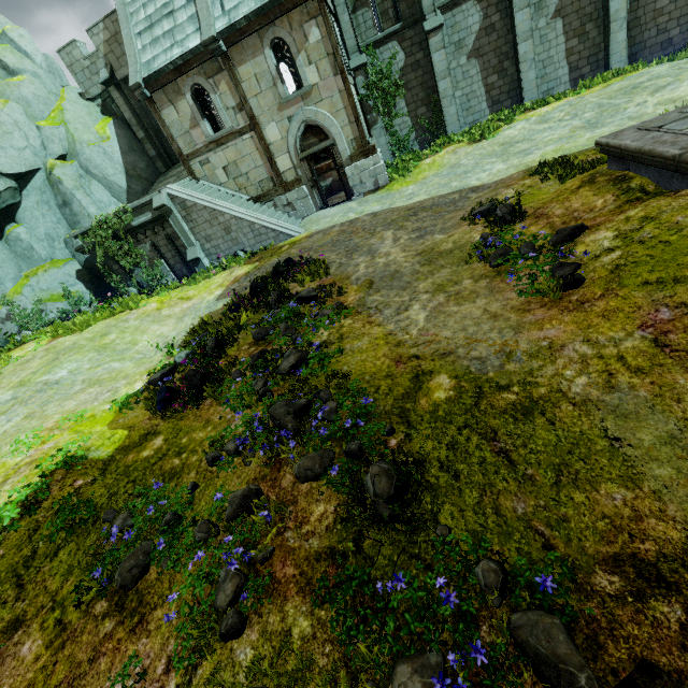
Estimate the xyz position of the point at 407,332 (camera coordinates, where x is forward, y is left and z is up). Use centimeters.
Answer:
(603, -112, 20)

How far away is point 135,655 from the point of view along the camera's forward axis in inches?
129

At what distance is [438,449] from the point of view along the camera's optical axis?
3.93 meters

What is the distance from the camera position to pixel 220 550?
3.79m

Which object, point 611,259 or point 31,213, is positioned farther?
point 31,213

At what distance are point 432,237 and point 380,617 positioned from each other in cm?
870

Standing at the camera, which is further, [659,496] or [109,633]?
[109,633]

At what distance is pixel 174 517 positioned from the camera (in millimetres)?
4477

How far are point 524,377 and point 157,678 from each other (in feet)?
16.0

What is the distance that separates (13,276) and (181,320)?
482 inches

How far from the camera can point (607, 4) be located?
14.9 m

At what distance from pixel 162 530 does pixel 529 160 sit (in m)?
13.8

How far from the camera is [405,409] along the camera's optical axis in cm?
461

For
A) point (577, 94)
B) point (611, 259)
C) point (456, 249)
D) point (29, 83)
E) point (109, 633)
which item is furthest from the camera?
point (29, 83)

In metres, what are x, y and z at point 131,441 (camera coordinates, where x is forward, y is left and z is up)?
(6.30, 3.89, -1.78)

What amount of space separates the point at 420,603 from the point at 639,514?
74.8 inches

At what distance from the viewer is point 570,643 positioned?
2.19 meters

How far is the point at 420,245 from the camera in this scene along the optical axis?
361 inches

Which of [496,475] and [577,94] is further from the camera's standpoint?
[577,94]

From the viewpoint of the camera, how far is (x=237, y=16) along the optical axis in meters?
13.1

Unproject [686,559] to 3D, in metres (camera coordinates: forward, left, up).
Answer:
(2.45, -2.44, -1.54)

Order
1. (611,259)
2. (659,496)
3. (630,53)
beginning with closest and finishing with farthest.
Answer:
(659,496) < (611,259) < (630,53)

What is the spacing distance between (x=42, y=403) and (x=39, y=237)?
1385 cm
